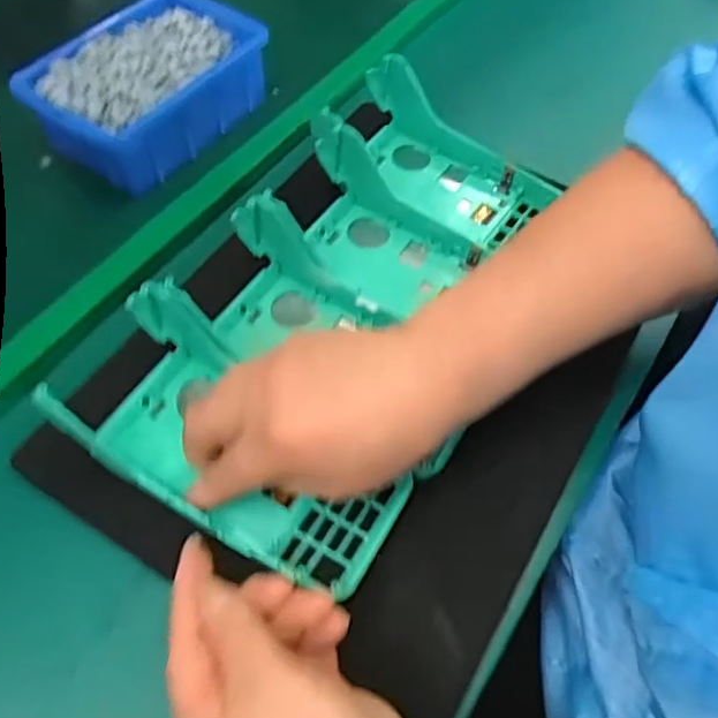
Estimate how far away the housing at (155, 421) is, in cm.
31.9
